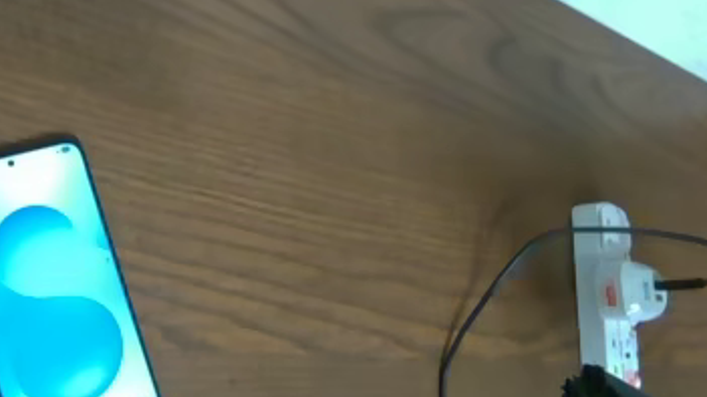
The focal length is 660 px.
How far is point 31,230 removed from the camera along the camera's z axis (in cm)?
30.2

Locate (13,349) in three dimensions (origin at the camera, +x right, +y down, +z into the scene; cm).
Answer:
(-16.0, 7.2, 29.1)

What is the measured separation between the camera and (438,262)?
0.507m

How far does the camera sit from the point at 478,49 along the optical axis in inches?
22.81

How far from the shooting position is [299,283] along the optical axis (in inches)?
16.46

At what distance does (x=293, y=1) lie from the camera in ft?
1.461

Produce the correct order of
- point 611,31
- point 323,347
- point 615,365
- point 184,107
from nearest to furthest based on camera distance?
point 184,107 < point 323,347 < point 615,365 < point 611,31

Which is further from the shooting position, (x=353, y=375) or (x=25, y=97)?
(x=353, y=375)

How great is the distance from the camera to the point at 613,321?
60.4 centimetres

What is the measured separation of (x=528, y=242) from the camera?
0.586m

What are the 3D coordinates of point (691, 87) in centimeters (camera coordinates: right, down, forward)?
(41.1, -13.7, 86.1)

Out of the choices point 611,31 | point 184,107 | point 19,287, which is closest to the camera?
point 19,287

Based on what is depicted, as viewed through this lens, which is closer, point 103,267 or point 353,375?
point 103,267

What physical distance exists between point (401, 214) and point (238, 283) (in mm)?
149

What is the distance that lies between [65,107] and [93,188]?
0.047 m

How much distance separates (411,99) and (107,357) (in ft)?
0.983

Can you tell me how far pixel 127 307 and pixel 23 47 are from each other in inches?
5.76

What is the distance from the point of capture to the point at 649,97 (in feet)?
2.555

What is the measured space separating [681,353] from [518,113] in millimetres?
335

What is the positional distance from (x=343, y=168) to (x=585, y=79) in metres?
0.348

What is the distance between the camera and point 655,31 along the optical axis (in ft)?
2.465

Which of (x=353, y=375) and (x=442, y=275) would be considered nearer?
(x=353, y=375)

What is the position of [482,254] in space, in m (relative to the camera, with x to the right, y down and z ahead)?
(0.100, 0.045, 0.543)
